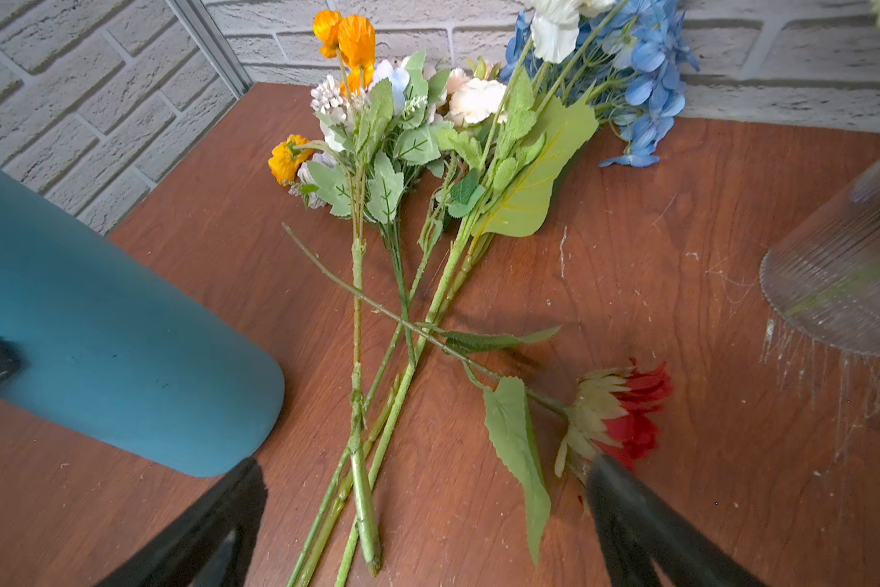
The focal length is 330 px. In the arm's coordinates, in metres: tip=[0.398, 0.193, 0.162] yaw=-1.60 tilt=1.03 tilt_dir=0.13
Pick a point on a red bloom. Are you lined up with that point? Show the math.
Red bloom: at (620, 411)
Where the gripper would land if lowered straight down: (486, 492)
Error right in the image ≈ 0.077 m
Error up in the image ≈ 0.031 m
Image right, in the arm's axes = (cos(yaw), sin(yaw)) = (cos(-1.60), sin(-1.60)) = (-0.029, -1.000)
Image up, in the arm's axes = (-sin(yaw), cos(yaw)) = (1.000, -0.029)
Move = error right · image right + error up · image up = 0.077 · (-0.029, -1.000) + 0.031 · (1.000, -0.029) = (0.029, -0.078) m
Target = tip + move = (0.398, 0.193) + (0.029, -0.078) = (0.427, 0.115) m
Length of the move = √(0.029² + (-0.078)²) = 0.083 m
Lined up (within 0.02 m)? 0.083 ≥ 0.02, so no
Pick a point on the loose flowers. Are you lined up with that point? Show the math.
Loose flowers: at (385, 188)
Where the gripper would land if lowered straight down: (486, 492)
Error right in the image ≈ -0.067 m
Error up in the image ≈ 0.227 m
Image right, in the arm's axes = (cos(yaw), sin(yaw)) = (cos(-1.60), sin(-1.60)) = (-0.029, -1.000)
Image up, in the arm's axes = (-sin(yaw), cos(yaw)) = (1.000, -0.029)
Move = error right · image right + error up · image up = -0.067 · (-0.029, -1.000) + 0.227 · (1.000, -0.029) = (0.229, 0.060) m
Target = tip + move = (0.398, 0.193) + (0.229, 0.060) = (0.627, 0.253) m
Length of the move = √(0.229² + 0.060²) = 0.237 m
Lined up (within 0.02 m)? 0.237 ≥ 0.02, so no
